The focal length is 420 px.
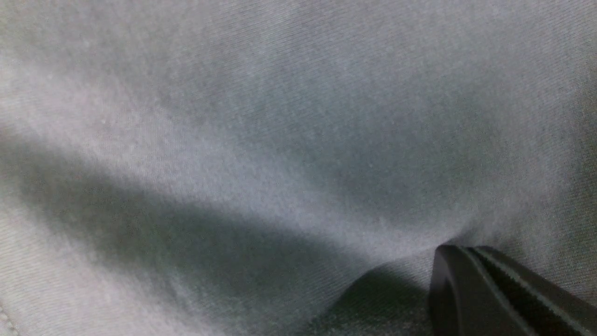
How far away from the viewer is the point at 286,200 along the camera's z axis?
105mm

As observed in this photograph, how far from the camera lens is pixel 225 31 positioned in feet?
0.317

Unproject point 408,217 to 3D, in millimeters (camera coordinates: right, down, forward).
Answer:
(29, 12, 111)

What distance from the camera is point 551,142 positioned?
0.368 ft

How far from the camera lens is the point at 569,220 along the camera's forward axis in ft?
0.379

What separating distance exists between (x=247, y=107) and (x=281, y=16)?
0.073 ft

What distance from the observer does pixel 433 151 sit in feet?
0.357

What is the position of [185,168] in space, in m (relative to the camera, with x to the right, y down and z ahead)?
(-0.028, -0.001, 0.103)

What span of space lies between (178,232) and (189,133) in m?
0.025

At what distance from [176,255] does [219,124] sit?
0.035 metres

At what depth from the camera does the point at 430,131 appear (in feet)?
0.355

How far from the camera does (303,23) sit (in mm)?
99

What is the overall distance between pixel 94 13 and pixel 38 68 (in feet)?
0.058

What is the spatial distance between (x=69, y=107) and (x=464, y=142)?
3.80 inches

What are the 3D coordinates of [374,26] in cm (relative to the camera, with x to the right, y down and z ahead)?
(1.8, -3.5, 10.0)

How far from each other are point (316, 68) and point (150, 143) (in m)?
0.044

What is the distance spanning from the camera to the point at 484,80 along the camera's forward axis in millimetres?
107

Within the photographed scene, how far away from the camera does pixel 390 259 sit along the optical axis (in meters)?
0.116
